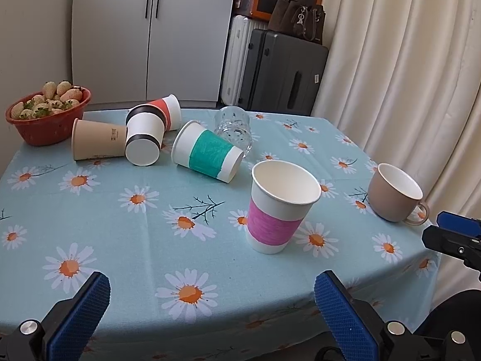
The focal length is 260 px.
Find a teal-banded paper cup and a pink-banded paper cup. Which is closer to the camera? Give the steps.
Teal-banded paper cup: at (197, 149), depth ≈ 36.2 cm
Pink-banded paper cup: at (273, 223), depth ≈ 26.1 cm
Depths: 26.1 < 36.2
Closer to the camera: pink-banded paper cup
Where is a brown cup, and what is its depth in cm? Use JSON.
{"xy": [393, 194], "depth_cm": 33.8}
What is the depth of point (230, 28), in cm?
140.6
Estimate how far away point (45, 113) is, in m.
0.351
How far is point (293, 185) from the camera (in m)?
0.281
